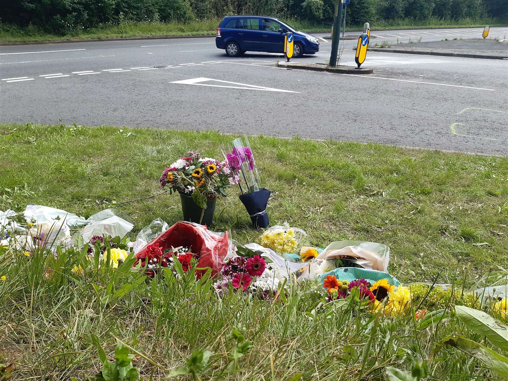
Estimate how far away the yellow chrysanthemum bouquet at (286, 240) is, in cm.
319.9
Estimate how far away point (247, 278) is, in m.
2.25
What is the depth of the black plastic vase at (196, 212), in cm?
360.9
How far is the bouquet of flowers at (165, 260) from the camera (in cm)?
238.9
